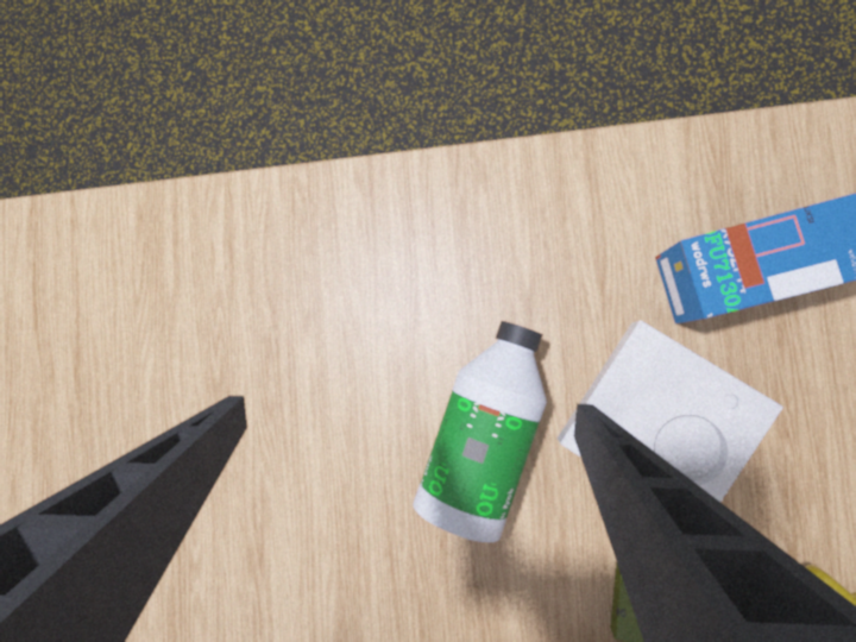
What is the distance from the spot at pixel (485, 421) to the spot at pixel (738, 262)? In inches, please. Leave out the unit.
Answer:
7
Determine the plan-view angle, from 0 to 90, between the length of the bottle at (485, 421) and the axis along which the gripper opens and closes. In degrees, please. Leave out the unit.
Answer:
72
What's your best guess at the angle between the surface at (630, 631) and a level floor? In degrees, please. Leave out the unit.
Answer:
0
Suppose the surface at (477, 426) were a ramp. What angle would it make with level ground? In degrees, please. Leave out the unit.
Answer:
13
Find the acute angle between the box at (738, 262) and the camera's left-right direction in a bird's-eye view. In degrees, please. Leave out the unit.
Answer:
14
